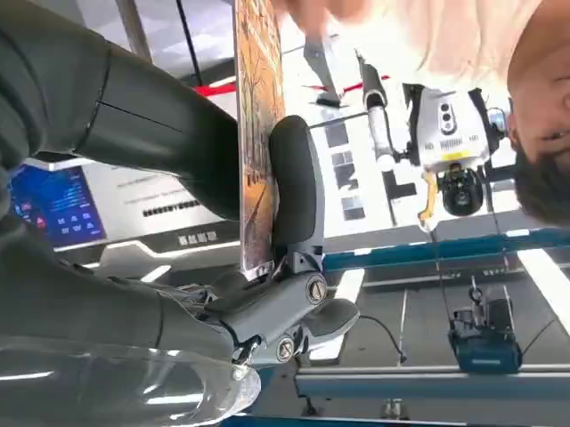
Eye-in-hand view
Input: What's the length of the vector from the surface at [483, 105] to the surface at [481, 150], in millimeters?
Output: 187
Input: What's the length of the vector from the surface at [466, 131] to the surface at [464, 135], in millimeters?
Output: 19
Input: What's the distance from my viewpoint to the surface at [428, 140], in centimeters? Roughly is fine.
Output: 167
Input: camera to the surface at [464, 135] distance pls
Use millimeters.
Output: 1609
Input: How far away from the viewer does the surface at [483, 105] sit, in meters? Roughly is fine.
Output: 1.61
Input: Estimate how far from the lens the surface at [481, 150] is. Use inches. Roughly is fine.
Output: 64
